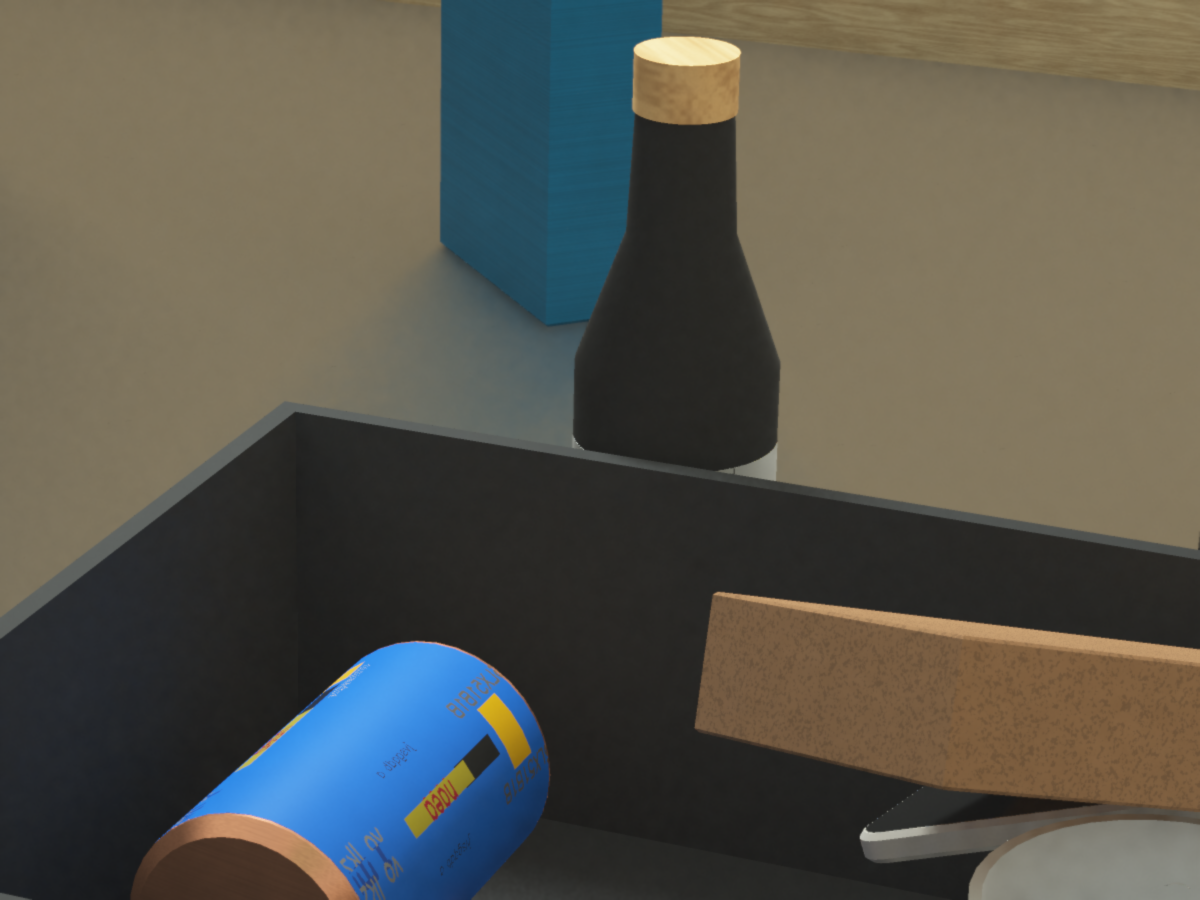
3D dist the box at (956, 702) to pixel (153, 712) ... 0.29 metres
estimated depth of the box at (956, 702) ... 0.80 metres
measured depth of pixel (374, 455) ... 1.06 metres
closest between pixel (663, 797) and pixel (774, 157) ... pixel (663, 797)
